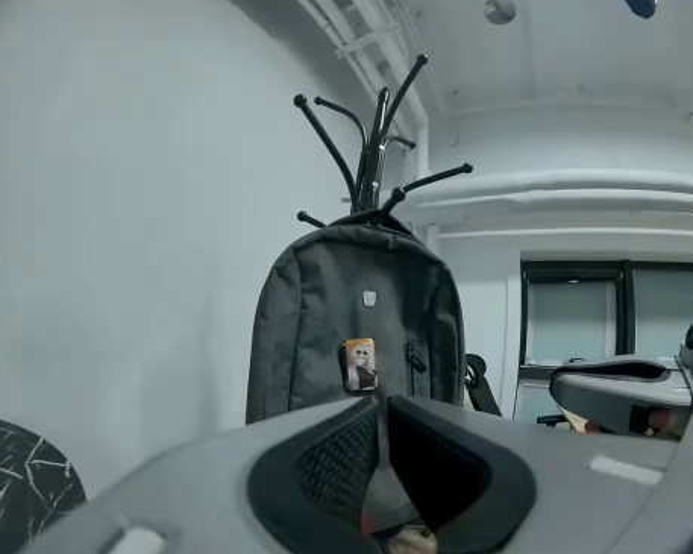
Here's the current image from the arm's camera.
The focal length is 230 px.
What's farther from the viewpoint: the backpack located at (358, 343) or the point at (429, 134)? -> The point at (429, 134).
Which is more close to camera, the point at (299, 164) or the point at (279, 304)? -> The point at (279, 304).
Estimate depth: the point at (519, 343). In mm, please. -> 1263 millimetres.
Please report the distance between the lens and the point at (519, 313). In mm, please. -> 1307 millimetres.
How far does the camera sit from the point at (234, 187)? In mm, please. -> 931 millimetres.
How far away from the viewer does the point at (358, 295) sit? In mm, please. -> 327 millimetres.
What's the 3D distance the backpack located at (358, 343) to the point at (279, 304)? In mm, please. -> 114 millimetres.
How much distance lies between the point at (429, 134) and the point at (234, 187), point to point? In mm, please. -> 1752 millimetres.
